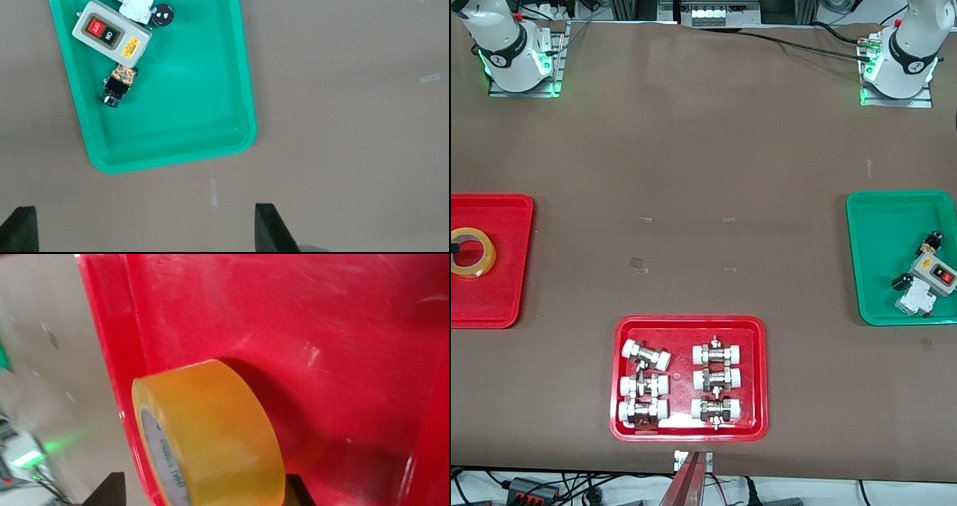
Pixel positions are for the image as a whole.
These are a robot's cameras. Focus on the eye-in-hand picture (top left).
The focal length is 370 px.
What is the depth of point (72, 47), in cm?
53.2
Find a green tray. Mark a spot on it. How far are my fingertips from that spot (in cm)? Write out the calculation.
Where the fingertips would meet: pixel (148, 211), depth ≈ 16.4 cm
Green tray: pixel (178, 127), depth ≈ 59.1 cm
Ahead = object depth - fingertip depth = 59.1 - 16.4 = 42.7 cm
Right of the fingertips ≈ 2.1 cm
Down from the fingertips ≈ 2.5 cm
Total distance = √(ahead² + right² + down²) = √(42.7² + 2.1² + 2.5²) = 42.8 cm
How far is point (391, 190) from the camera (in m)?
0.621
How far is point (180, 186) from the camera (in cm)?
61.8
